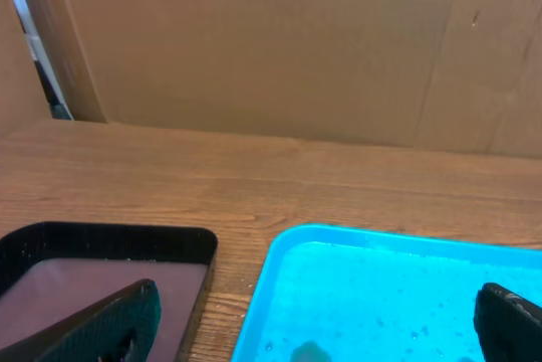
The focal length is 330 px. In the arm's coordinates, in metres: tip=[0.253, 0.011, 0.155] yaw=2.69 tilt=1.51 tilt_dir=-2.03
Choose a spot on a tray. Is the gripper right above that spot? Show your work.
Tray: pixel (364, 296)
Going straight down, the gripper lands: below the image
Gap right in the image ≈ 0.057 m
Gap up in the image ≈ 0.144 m
Image right, in the arm's axes = (cos(yaw), sin(yaw)) = (cos(2.69), sin(2.69)) = (-0.900, 0.436)
Image up, in the arm's axes = (-sin(yaw), cos(yaw)) = (-0.436, -0.900)
Move = gap right × image right + gap up × image up = 0.057 × (-0.900, 0.436) + 0.144 × (-0.436, -0.900) = (-0.114, -0.105) m
Goal = tip + move = (0.253, 0.011) + (-0.114, -0.105) = (0.139, -0.094) m
Length of the move = √((-0.114)² + (-0.105)²) = 0.155 m
Lined up (within 0.02 m)? 0.155 ≥ 0.02, so no
